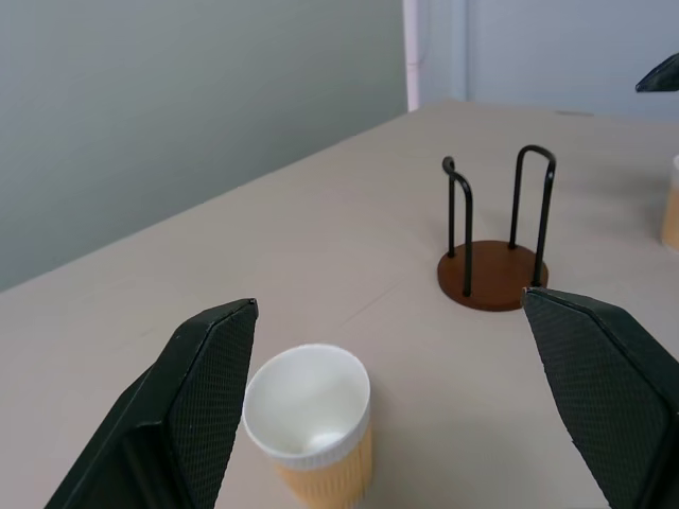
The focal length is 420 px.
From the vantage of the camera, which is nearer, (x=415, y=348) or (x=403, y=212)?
(x=415, y=348)

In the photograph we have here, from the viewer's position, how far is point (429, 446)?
0.868 ft

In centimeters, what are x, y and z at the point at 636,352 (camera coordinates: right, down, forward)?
(4.8, 1.6, 6.7)

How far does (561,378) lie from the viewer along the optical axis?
0.284ft

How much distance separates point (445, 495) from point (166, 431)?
0.757ft

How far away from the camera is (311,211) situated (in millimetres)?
539

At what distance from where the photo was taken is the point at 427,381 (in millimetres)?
306

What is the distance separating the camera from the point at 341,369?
0.790 ft

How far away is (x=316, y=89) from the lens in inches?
33.29

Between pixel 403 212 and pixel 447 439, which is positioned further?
pixel 403 212

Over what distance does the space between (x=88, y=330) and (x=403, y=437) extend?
1.087 ft

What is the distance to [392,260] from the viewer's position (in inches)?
16.77

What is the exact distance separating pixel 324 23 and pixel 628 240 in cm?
68.6

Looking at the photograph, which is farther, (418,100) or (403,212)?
(418,100)

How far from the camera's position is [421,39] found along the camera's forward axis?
937 mm

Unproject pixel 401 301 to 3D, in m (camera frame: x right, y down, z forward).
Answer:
(0.056, 0.041, 0.377)

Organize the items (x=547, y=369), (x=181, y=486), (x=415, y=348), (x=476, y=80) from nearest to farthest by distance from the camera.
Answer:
(x=181, y=486) → (x=547, y=369) → (x=415, y=348) → (x=476, y=80)

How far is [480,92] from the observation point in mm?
949

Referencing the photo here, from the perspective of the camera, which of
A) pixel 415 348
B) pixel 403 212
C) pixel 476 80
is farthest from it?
pixel 476 80

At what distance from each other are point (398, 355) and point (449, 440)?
7.9 cm

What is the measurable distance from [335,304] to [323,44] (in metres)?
0.643

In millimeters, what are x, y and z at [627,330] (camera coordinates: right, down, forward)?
(50, 13, 72)

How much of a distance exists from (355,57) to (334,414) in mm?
803
